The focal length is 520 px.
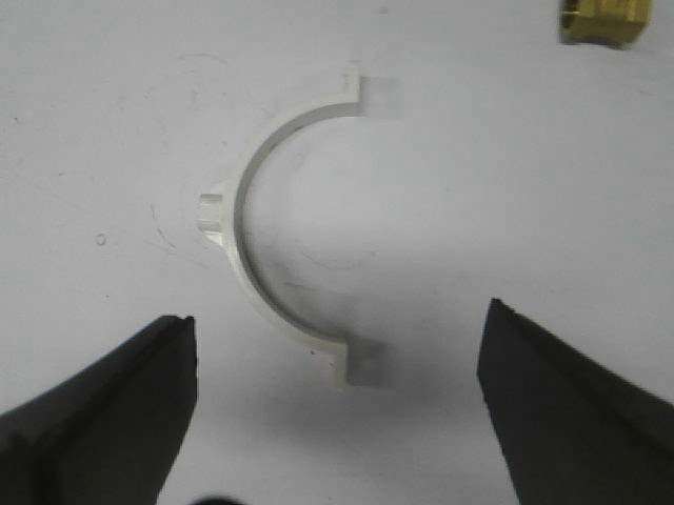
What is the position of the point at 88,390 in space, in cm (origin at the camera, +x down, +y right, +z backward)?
(2.5, -3.8, -7.9)

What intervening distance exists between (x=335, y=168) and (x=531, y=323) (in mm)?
165

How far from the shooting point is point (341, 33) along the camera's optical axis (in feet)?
0.876

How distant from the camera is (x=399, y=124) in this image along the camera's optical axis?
10.31 inches

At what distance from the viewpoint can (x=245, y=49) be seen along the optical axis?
0.870ft

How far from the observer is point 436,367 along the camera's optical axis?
0.819 ft

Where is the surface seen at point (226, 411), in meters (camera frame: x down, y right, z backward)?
(0.087, -0.053, -0.246)

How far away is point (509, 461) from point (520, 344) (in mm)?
23

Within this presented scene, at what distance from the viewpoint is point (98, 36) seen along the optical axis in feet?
0.868

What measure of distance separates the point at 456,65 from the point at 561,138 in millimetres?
64

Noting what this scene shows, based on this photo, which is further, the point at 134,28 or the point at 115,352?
the point at 134,28

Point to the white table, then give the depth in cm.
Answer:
(104, 104), 26.0 cm

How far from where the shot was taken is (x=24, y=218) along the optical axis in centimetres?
25.4

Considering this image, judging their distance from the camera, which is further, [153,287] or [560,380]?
[153,287]

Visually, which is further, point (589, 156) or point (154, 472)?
point (589, 156)

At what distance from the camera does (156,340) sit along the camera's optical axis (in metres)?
0.100

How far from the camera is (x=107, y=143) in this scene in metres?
0.258

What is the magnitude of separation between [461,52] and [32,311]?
0.248 metres

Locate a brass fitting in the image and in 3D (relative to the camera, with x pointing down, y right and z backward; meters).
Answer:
(598,22), at (-0.099, 0.125, -0.250)
